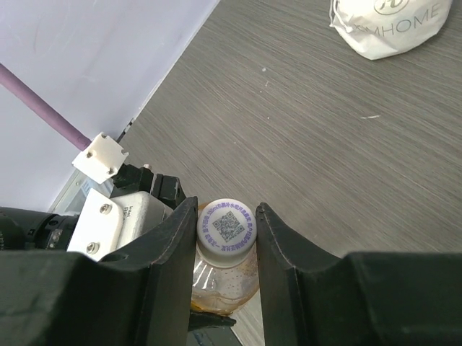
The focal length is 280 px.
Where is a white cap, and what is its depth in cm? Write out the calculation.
Pixel: (227, 223)
Opposite edges: (227, 199), (227, 267)
Size in the image = 267 − 199 = 68 px
Real size ≈ 3.2 cm
Distance = focal length × real size / size in the image = 280 × 3.2 / 68 = 13.2 cm
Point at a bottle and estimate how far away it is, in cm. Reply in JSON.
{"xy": [225, 277], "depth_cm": 15.5}
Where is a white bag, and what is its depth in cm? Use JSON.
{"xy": [379, 28], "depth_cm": 34.8}
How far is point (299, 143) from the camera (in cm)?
44.0
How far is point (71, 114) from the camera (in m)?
0.638
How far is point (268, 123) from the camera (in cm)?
47.6
